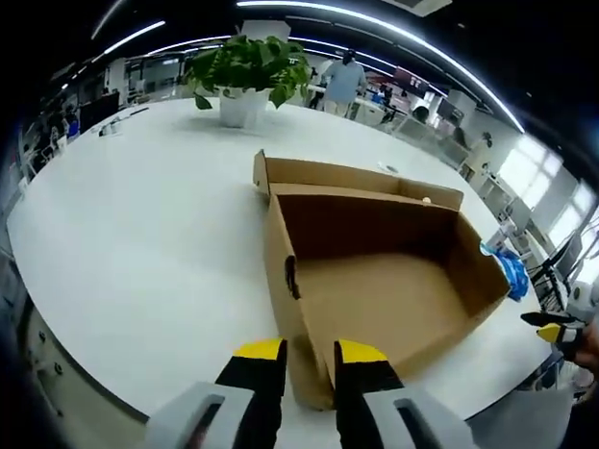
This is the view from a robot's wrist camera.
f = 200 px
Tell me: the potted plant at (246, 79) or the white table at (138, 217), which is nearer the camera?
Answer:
The white table.
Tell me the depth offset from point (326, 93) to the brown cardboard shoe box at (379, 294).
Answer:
-82.8 inches.
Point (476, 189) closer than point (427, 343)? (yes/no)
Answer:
No.
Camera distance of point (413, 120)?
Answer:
78.6 inches.
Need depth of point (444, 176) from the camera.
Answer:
28.5 inches.
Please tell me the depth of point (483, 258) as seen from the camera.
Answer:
8.0 inches.
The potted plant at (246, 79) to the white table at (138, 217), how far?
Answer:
15.6 inches.
